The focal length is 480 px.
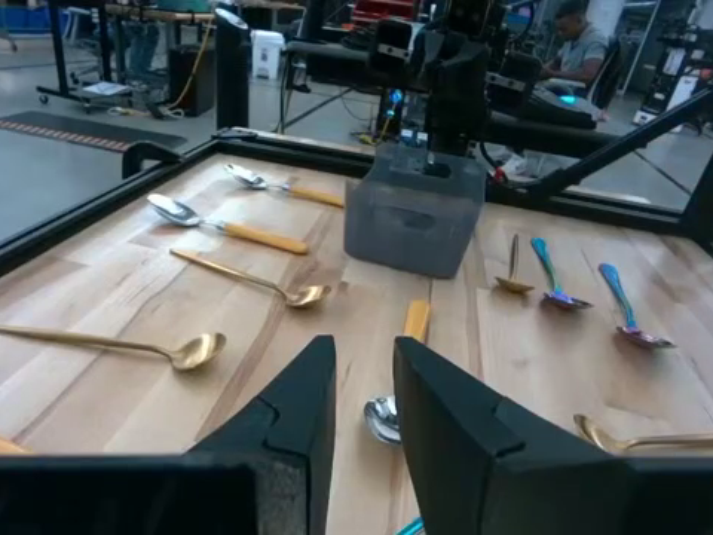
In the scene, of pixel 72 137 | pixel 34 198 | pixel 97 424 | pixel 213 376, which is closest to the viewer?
pixel 97 424

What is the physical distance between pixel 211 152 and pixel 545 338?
0.56 meters

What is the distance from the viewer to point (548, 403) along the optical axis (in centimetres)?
35.5

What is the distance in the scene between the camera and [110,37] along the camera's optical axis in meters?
4.29

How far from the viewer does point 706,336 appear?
47.7 cm

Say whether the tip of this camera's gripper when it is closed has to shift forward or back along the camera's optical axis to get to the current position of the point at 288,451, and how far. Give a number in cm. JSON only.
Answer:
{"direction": "back", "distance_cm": 5.2}

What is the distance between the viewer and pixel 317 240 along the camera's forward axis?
538mm

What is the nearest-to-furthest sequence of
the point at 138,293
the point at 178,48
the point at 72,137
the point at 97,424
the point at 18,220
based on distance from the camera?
the point at 97,424, the point at 138,293, the point at 18,220, the point at 72,137, the point at 178,48

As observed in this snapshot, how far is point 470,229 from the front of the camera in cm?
45.9

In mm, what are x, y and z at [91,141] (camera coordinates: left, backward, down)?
(1897, -3301, -898)

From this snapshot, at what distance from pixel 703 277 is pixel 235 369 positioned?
56.8cm

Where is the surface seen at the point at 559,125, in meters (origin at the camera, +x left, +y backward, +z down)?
(-0.423, -1.040, -0.297)

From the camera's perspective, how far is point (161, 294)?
39.9 cm

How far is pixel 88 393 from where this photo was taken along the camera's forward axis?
0.960 ft

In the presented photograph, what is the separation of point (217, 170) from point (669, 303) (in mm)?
585

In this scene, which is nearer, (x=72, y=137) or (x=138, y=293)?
(x=138, y=293)

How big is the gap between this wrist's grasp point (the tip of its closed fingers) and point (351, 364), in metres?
0.26

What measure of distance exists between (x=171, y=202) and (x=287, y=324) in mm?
232

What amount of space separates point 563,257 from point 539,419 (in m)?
0.57

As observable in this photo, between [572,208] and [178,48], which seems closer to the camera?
[572,208]

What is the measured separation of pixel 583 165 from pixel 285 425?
28.64 inches

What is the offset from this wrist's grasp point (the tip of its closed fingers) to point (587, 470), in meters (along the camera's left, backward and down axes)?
(-0.017, 0.068, -0.003)

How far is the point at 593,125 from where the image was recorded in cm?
103.2

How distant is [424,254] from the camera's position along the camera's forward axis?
0.48 metres

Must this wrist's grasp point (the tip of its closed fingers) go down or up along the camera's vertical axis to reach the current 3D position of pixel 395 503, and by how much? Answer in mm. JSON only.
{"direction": "down", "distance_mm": 108}

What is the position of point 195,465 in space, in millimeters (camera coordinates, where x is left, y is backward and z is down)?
(12, -34, 14)
